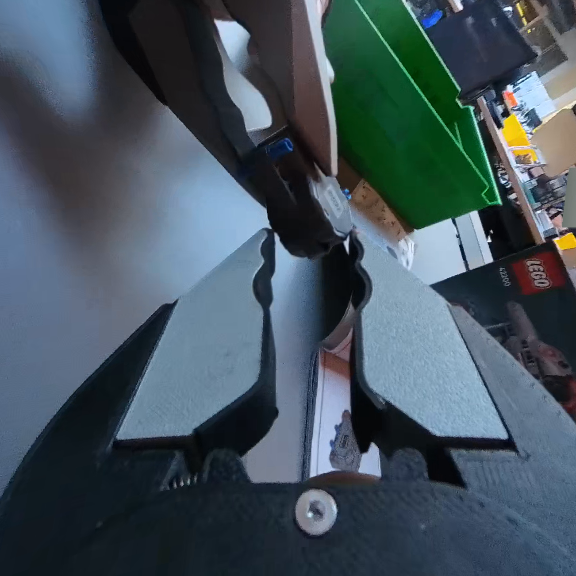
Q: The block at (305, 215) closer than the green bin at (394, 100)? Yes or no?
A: yes
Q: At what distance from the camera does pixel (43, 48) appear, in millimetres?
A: about 185 millimetres
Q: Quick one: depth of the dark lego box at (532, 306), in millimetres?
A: about 271 millimetres
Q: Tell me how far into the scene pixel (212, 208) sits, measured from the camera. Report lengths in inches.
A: about 8.9 inches
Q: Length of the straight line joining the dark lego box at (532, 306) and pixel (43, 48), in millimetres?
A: about 359 millimetres
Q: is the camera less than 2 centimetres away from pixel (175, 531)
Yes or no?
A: no
